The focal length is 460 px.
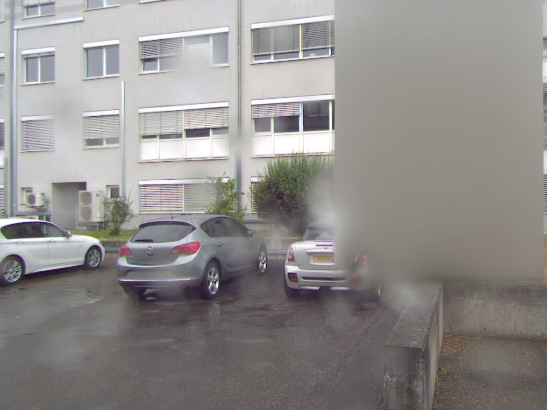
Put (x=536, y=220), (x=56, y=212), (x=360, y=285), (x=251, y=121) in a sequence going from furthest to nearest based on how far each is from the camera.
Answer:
(x=56, y=212) > (x=251, y=121) > (x=536, y=220) > (x=360, y=285)

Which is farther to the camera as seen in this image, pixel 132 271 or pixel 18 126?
pixel 18 126

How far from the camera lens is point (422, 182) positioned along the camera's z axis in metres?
17.2

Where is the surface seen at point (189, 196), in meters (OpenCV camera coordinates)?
(-3.70, -0.35, 20.45)

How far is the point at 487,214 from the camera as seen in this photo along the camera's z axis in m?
16.5

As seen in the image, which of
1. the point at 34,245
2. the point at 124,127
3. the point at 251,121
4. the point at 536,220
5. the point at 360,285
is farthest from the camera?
the point at 124,127

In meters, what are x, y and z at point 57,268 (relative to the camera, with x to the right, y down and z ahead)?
(-5.73, 1.63, 12.37)

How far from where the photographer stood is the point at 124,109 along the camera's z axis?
20.6m

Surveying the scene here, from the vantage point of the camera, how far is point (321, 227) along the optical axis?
802 cm

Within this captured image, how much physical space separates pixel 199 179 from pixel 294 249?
1223 centimetres

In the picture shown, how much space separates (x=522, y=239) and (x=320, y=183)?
5355mm

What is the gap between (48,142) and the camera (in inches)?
860

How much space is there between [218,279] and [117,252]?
8.61ft

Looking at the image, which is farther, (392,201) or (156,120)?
(156,120)

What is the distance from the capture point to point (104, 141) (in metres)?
21.1

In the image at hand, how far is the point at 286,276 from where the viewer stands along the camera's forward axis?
7.96 m

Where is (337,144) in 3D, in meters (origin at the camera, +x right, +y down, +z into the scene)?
(2.57, -2.32, 18.19)

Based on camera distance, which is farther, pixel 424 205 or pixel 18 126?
pixel 18 126

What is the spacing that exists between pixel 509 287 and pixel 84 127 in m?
20.1

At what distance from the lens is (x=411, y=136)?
17260mm

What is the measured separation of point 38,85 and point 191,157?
8596mm

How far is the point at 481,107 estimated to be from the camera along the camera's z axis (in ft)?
54.3

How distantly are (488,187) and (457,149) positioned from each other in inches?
68.5
